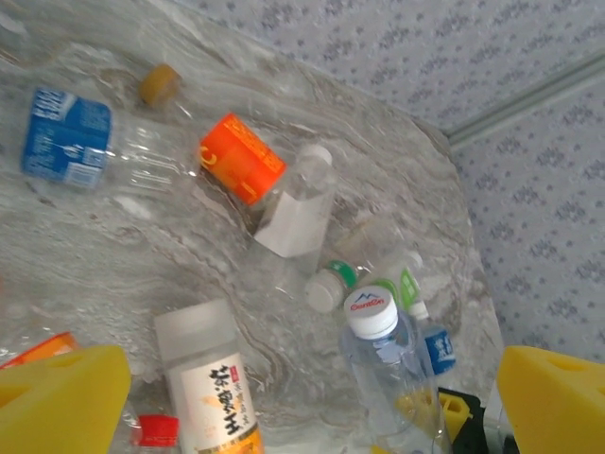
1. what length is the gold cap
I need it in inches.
1.6 in, roughly.
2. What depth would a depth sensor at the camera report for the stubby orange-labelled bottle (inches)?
13.6 in.
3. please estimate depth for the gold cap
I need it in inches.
Estimated at 13.0 in.
